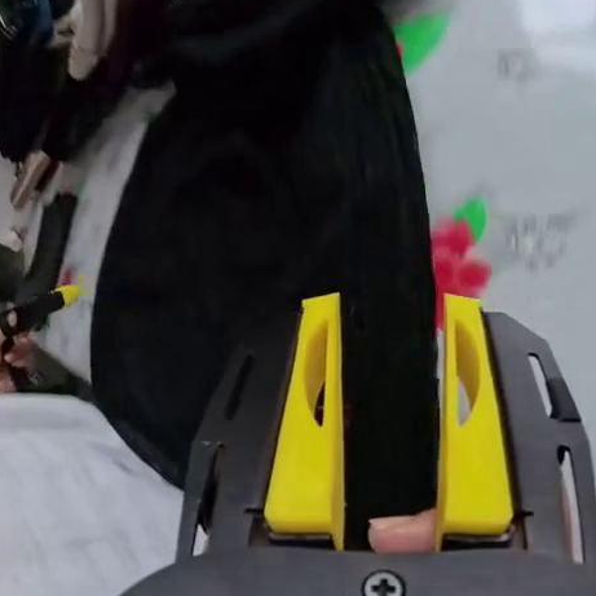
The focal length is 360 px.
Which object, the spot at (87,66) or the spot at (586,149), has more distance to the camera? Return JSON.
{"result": "spot at (87,66)"}
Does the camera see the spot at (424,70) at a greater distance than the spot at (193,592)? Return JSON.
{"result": true}
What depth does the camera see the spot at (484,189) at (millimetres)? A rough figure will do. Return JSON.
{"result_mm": 217}
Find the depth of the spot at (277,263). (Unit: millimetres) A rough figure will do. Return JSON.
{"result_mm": 313}
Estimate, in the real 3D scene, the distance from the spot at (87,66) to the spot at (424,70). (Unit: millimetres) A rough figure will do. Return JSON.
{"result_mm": 688}
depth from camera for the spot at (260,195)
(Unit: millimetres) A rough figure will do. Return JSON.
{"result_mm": 338}
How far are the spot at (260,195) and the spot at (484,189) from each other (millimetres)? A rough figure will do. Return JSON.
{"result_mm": 201}
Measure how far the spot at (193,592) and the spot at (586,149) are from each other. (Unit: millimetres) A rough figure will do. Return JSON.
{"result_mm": 278}
